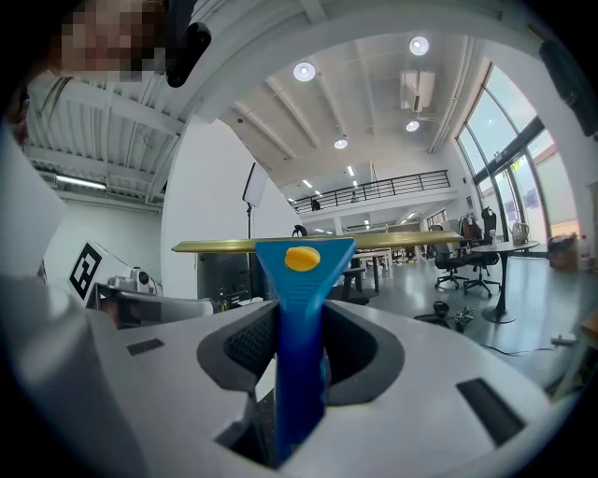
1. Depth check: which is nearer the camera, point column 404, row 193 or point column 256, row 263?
Point column 256, row 263, it seems.
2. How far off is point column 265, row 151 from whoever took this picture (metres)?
I'd estimate 6.33 m.
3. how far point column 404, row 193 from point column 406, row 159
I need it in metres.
It's about 1.64 m.
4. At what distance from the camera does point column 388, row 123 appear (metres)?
4.11 m.
